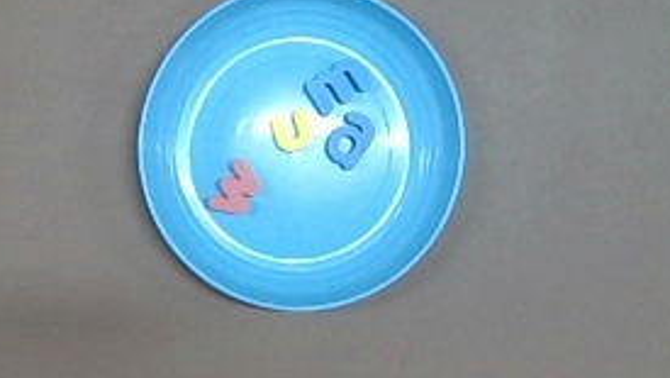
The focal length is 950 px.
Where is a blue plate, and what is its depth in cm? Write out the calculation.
Location: (300, 120)
Opposite edges: (140, 146), (464, 146)
Apparent size = 464 - 140 = 324 px
Actual size ≈ 19.7 cm
Depth = focal length × actual size / apparent size = 950 × 19.7 / 324 = 57.8 cm
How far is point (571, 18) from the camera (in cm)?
58.3
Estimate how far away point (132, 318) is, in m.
0.61
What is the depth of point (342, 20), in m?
0.58
